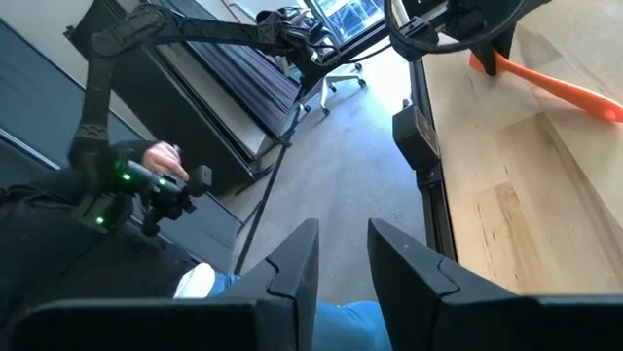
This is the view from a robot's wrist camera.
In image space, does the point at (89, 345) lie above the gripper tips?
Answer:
no
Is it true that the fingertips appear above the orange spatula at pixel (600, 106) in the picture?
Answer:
no
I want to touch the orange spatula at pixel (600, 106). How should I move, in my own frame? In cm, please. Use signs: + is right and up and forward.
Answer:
20.6, 2.1, 14.6
